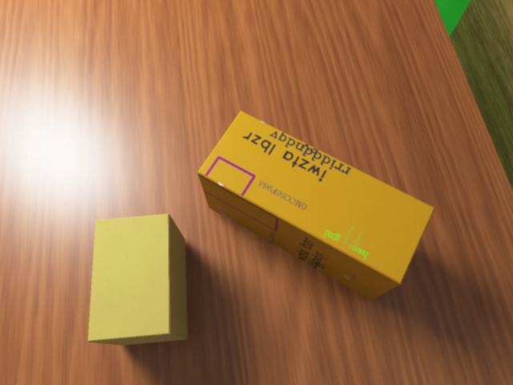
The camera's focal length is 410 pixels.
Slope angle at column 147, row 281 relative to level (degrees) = 0
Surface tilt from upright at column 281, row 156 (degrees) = 90
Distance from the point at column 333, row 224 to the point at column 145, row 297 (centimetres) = 11.9
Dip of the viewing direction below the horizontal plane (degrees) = 68
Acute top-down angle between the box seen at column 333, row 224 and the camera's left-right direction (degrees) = 30
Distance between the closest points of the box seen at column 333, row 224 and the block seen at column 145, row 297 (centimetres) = 3.1
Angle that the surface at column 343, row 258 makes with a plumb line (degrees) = 0
